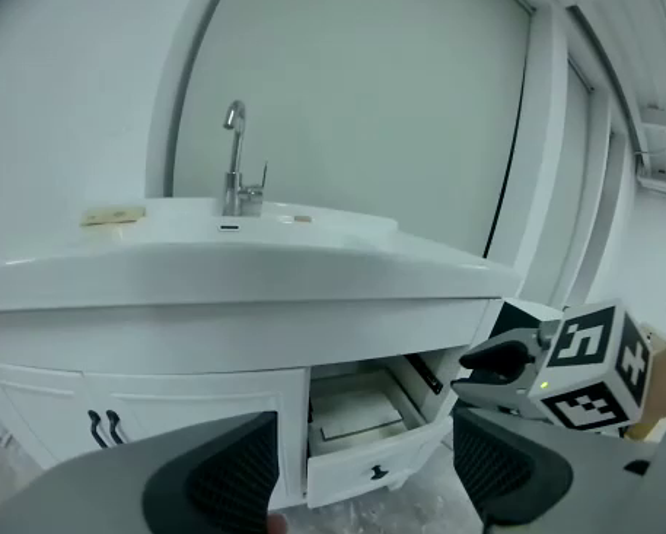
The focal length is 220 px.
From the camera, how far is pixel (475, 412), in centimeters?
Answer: That's 6.2 cm.
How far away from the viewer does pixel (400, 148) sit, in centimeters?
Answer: Somewhere near 82.5 cm.
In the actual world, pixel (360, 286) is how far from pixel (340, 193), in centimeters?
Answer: Around 67.5 cm.
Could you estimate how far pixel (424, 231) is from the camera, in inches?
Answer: Roughly 38.0 in from the viewpoint.
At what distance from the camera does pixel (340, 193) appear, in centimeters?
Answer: Roughly 82.6 cm from the viewpoint.
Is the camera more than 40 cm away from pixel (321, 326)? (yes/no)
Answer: No.
